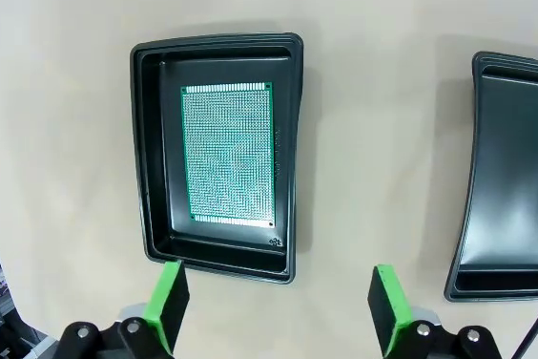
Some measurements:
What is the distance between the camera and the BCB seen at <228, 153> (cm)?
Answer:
28.2 centimetres
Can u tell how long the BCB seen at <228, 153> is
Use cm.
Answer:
12.0 centimetres
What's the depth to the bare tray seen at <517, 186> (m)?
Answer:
0.232 metres
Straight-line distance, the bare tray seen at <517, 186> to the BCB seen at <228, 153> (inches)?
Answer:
9.7 inches
